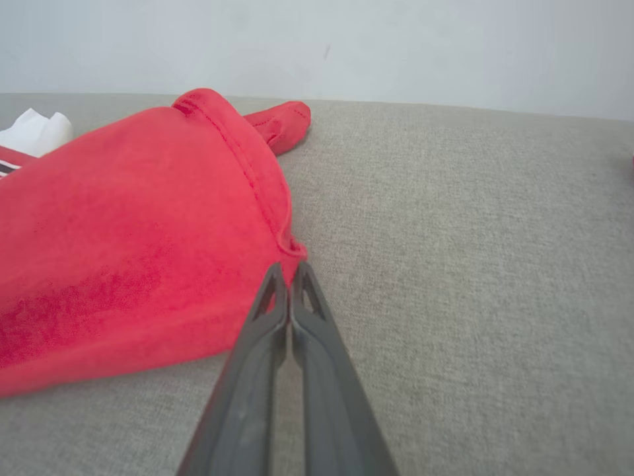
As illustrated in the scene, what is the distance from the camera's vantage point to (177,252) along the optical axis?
140 mm

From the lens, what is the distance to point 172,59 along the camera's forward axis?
481 mm

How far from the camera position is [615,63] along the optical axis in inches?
14.42

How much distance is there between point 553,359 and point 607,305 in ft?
0.136

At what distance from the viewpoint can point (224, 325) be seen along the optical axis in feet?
0.408

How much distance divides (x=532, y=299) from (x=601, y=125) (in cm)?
21.8

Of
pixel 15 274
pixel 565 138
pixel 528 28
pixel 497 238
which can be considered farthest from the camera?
pixel 528 28

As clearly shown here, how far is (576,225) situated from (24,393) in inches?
10.67

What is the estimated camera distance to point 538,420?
4.26 inches

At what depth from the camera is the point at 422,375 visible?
120 mm

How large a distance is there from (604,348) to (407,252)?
86mm

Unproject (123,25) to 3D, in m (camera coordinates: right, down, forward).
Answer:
(-0.278, -0.305, 0.463)

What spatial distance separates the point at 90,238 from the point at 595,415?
8.21 inches

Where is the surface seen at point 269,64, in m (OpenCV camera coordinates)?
(-0.065, -0.237, 0.457)

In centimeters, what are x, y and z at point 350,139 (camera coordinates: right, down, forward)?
(2.5, -7.3, 24.8)

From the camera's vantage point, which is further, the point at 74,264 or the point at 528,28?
the point at 528,28

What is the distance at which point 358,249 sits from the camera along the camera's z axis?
164mm

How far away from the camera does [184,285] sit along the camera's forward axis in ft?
0.440

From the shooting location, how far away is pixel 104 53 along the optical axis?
1.632 ft

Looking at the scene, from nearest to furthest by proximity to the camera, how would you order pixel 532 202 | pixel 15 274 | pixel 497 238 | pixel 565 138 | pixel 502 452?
pixel 502 452 → pixel 15 274 → pixel 497 238 → pixel 532 202 → pixel 565 138

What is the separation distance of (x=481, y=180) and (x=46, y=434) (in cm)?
24.8

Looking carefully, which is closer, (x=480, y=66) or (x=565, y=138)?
(x=565, y=138)

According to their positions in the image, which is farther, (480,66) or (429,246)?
(480,66)
